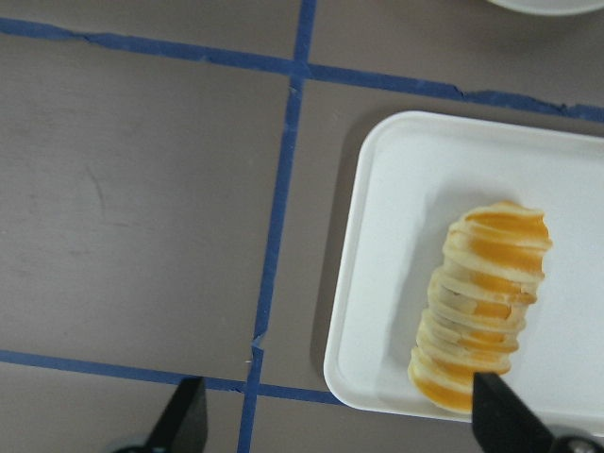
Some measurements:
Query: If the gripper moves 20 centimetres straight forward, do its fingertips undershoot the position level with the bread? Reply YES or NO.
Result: NO.
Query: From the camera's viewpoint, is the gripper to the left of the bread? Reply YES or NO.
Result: YES.
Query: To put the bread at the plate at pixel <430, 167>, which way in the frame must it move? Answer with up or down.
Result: Up.
